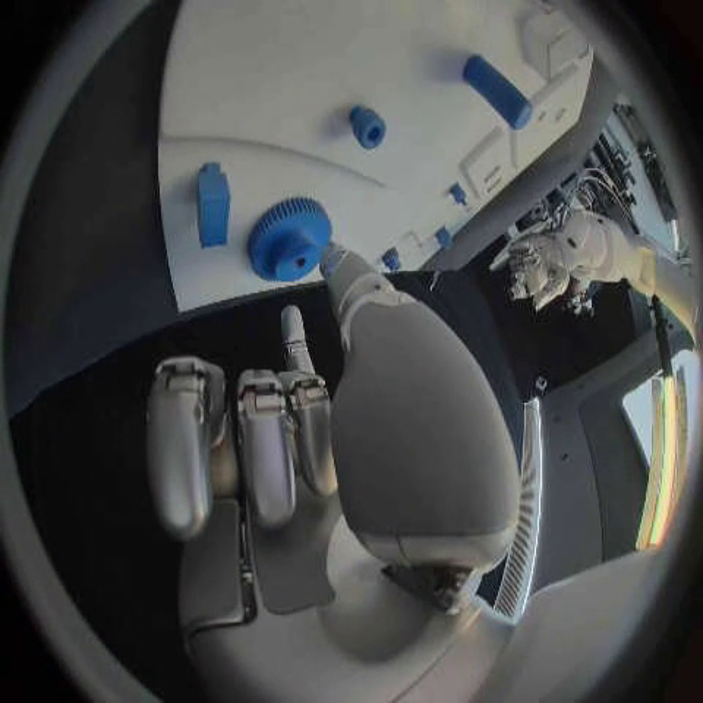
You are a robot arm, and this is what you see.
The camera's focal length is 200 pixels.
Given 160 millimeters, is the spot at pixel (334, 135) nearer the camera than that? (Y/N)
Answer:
Y.
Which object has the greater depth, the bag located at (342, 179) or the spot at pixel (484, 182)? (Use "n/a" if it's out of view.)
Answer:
n/a
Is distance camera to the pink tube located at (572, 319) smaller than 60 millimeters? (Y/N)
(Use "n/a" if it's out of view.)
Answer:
n/a
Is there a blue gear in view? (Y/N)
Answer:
Y.
